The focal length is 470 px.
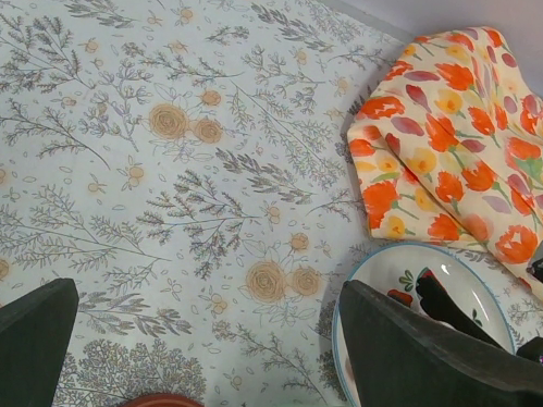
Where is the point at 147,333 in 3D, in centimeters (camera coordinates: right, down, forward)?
(-10.3, 10.8, 37.6)

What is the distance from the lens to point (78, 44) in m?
0.448

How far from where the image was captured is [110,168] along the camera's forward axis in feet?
1.361

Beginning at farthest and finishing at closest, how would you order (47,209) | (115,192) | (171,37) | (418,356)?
(171,37) > (115,192) > (47,209) > (418,356)

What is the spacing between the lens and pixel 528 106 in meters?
0.649

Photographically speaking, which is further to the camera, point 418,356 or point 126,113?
point 126,113

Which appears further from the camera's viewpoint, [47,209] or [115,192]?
[115,192]

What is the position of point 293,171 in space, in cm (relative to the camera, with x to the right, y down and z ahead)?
(2.1, -3.3, 49.3)

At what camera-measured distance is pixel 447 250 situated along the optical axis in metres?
0.533

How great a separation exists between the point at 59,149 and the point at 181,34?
7.45 inches

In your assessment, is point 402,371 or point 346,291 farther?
point 346,291

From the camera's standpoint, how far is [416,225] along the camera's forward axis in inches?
20.02

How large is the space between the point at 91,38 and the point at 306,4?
10.59 inches

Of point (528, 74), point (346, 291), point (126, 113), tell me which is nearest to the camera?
point (346, 291)

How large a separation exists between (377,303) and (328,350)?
334mm

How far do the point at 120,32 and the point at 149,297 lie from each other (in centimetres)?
27.4

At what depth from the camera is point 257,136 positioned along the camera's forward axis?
1.610 ft

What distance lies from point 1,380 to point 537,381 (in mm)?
98

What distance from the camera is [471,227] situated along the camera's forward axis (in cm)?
53.2

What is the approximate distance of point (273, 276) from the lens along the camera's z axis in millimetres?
440

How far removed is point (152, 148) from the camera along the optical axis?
17.28 inches

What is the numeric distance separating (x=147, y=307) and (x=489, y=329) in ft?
1.152

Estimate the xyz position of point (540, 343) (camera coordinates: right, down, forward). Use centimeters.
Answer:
(16.5, 8.7, 30.5)
